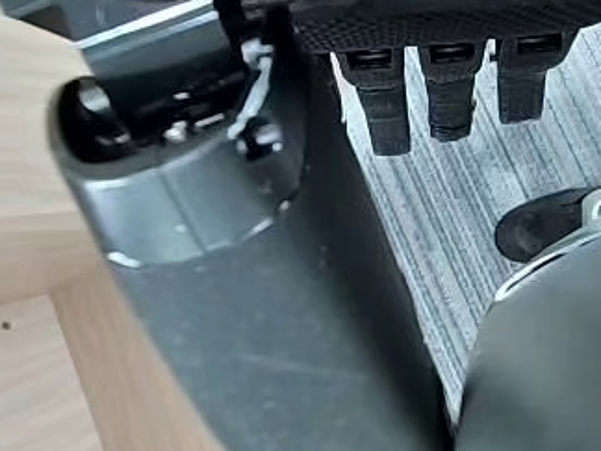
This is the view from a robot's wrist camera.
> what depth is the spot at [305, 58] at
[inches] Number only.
2.6
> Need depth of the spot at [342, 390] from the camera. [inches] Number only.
2.9
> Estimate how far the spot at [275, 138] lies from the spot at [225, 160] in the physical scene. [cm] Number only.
0.6
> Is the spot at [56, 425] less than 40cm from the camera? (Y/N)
N
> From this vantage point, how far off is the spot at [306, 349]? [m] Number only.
0.071
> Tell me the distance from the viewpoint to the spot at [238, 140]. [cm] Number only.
5.9
